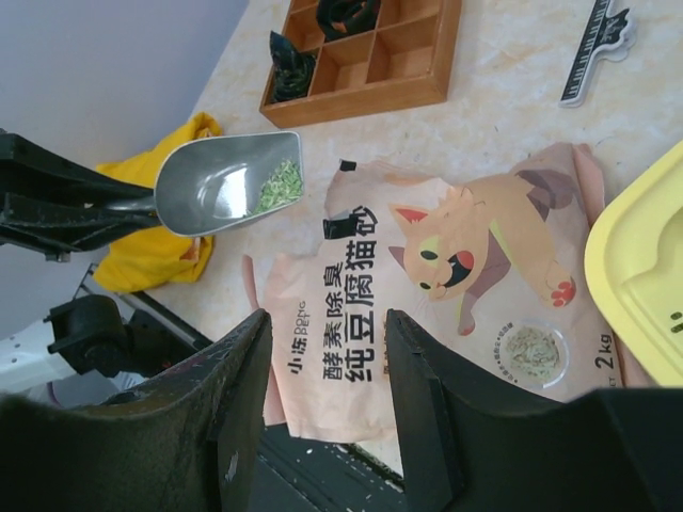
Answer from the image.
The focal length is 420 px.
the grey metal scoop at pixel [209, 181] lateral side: left
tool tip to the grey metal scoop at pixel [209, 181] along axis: 21 cm
